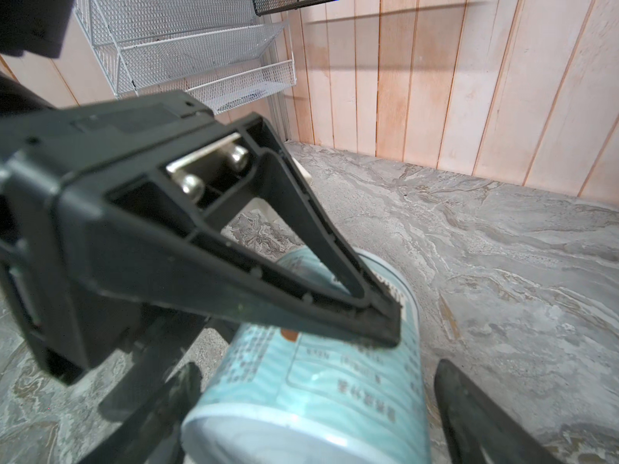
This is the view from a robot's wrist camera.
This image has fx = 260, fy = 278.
### How much distance separates the camera from the surface at (319,28)? Give it in meters.
0.537 m

### How much distance separates the camera from the surface at (518,23)? Give it in meters.
0.344 m

### How much distance separates the camera from the surface at (83,74)? Give it in meters.
0.426 m

### How much distance separates the camera from the surface at (501,79)? Give it in meters.
0.383 m

### How much distance separates the camera from the surface at (440,425)? Give it in meters.
0.193 m

